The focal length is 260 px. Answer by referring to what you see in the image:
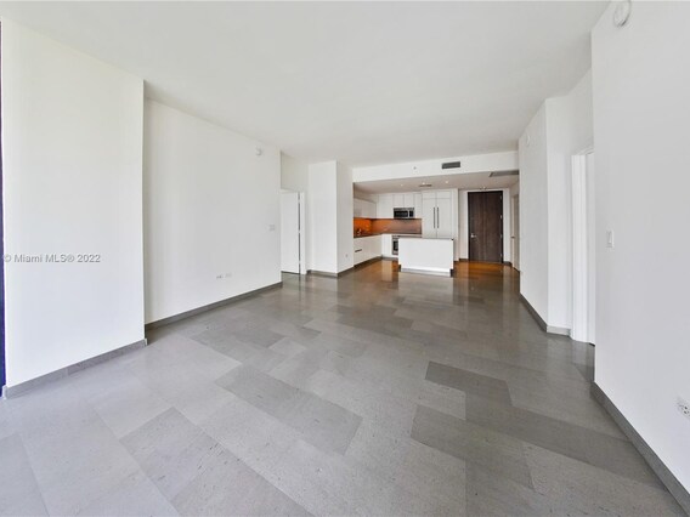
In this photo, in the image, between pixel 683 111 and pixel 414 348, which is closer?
pixel 683 111

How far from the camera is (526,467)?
143cm

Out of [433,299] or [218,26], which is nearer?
[218,26]

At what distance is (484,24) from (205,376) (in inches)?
145

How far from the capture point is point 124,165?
253 centimetres

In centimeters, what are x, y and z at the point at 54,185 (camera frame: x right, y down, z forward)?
(-252, -63, 208)

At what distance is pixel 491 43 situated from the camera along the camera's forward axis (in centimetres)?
226

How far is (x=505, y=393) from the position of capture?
2066 millimetres

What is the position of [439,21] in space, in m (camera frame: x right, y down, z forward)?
(0.71, -1.81, 2.00)

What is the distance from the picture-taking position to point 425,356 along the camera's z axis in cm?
265

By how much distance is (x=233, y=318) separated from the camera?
360 cm

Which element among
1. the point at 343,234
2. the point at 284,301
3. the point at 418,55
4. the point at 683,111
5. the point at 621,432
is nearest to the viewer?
the point at 683,111

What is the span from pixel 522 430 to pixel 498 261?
802 cm

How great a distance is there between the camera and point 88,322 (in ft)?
7.60

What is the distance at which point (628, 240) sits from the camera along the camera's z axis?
1.69 metres

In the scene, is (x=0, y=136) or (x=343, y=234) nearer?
(x=0, y=136)

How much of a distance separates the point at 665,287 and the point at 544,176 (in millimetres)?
2295

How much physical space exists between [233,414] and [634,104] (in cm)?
323

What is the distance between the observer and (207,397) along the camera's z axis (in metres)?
1.94

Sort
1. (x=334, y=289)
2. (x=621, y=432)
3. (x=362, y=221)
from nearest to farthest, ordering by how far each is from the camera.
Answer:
(x=621, y=432), (x=334, y=289), (x=362, y=221)

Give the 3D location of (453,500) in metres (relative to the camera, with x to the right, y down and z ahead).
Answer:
(0.51, 1.15, 1.24)

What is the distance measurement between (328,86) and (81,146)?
249 centimetres

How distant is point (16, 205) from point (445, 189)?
8935 mm
